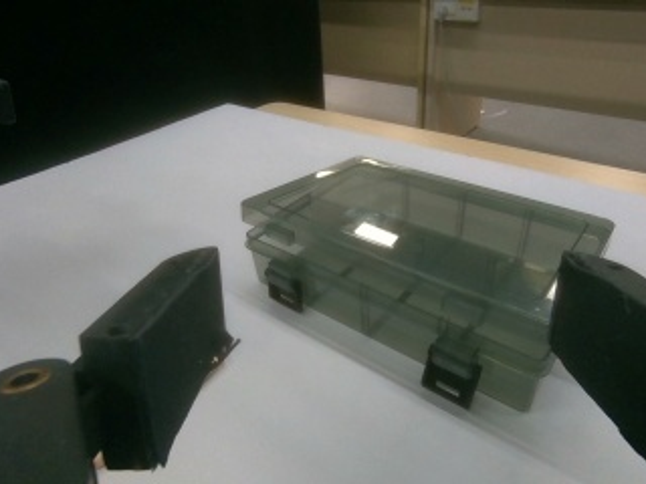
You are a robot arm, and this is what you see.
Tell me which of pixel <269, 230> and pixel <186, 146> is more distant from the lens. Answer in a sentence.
Between pixel <269, 230> and pixel <186, 146>, the object deeper in the scene is pixel <186, 146>.
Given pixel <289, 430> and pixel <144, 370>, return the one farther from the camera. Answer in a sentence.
Measured from the camera, the farther of pixel <289, 430> and pixel <144, 370> is pixel <289, 430>.
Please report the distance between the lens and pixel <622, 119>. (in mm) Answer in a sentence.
Measured from the camera, pixel <622, 119> is 2086 mm away.
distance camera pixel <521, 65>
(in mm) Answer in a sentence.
The z-distance from the camera to pixel <521, 65> is 1488 mm.
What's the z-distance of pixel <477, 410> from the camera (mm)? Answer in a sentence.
Pixel <477, 410> appears at a camera distance of 217 mm.
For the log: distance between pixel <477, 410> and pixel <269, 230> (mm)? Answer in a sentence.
A string stretched from pixel <477, 410> to pixel <269, 230> would measure 163 mm.
